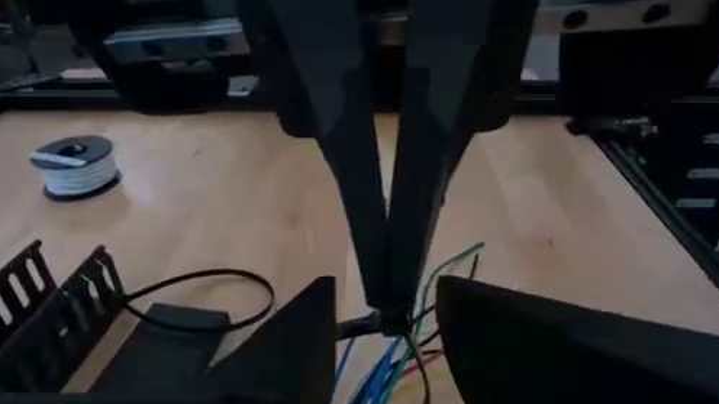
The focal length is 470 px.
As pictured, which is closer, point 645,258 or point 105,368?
point 105,368

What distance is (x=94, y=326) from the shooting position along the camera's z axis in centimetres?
26.7

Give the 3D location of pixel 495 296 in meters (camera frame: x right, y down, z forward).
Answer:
(0.026, 0.018, 0.091)

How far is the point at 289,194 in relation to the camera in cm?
41.3

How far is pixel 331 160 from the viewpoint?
105mm

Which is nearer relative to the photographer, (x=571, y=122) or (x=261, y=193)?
(x=261, y=193)

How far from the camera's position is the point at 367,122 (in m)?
0.103

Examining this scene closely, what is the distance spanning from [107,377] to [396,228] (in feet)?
0.725

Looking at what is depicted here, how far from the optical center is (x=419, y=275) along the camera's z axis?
0.100 m

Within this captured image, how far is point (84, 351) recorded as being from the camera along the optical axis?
0.849 ft

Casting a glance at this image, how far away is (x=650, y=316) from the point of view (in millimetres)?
287

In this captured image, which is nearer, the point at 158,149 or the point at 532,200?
the point at 532,200

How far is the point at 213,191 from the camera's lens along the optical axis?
41.6 cm

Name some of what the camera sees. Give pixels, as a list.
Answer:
- wires [376, 378]

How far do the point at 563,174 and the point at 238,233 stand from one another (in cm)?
29.9

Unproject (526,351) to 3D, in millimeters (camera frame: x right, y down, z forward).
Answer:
(28, 25, 78)

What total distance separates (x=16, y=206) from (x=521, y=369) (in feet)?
1.498

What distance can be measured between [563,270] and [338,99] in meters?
0.272
